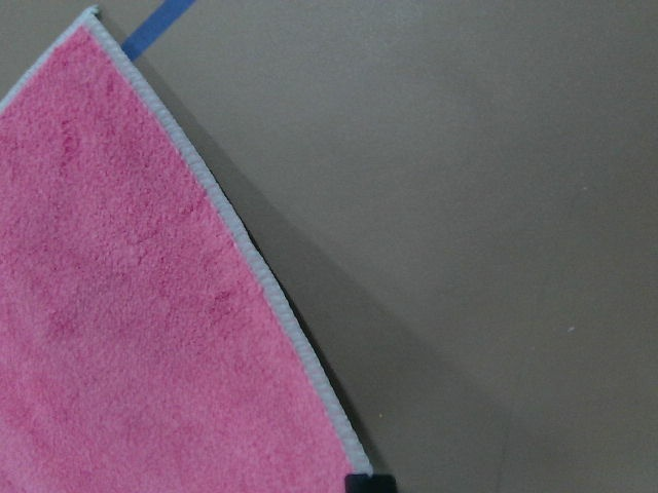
**Question:** What's the depth to the surface at [219, 70] (centimetres)?
**Answer:** About 20.2 centimeters

**Question:** Tell me how far into the scene the surface at [432, 49] sits, measured from the camera. Measure in centimetres.
**Answer:** About 18.3 centimeters

**Question:** Which one is closer to the lens, the surface at [650, 110] or the surface at [178, 454], in this image?
**Answer:** The surface at [650, 110]

**Question:** What's the camera depth reading for the surface at [604, 59] (centimetres)?
**Answer:** About 17.0 centimeters

**Question:** I'm checking: the surface at [625, 202] further than 40 centimeters from the camera? Return a boolean.
**Answer:** False

**Question:** Estimate depth: the surface at [469, 171]. Measure in centimetres.
**Answer:** About 18.1 centimeters

**Question:** Measure how far the surface at [650, 110] and the surface at [219, 70] are from each other. Measure in centimetres.
**Answer:** About 16.5 centimeters

